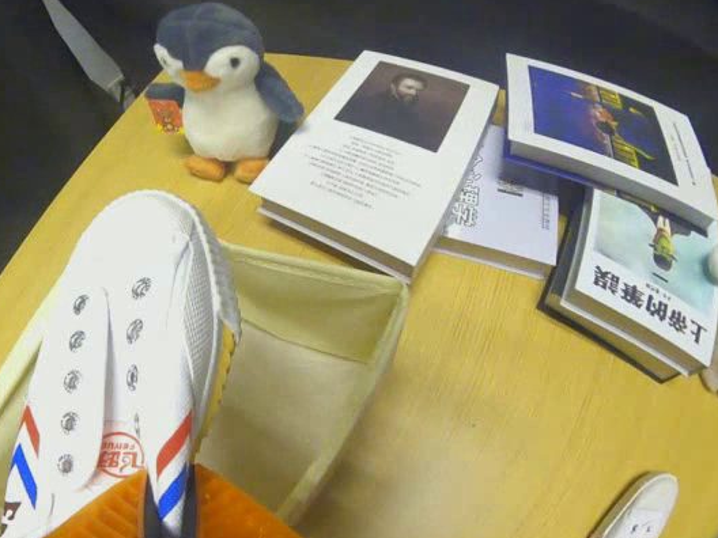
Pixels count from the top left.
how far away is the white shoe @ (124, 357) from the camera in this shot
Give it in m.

about 0.128 meters

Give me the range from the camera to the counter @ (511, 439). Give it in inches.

about 13.5 inches

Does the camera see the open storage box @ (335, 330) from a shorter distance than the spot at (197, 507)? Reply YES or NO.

NO

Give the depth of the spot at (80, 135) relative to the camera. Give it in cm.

about 82.8 centimeters

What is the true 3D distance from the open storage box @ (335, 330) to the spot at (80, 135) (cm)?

about 87.4 centimeters

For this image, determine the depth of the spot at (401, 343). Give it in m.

about 0.393 meters

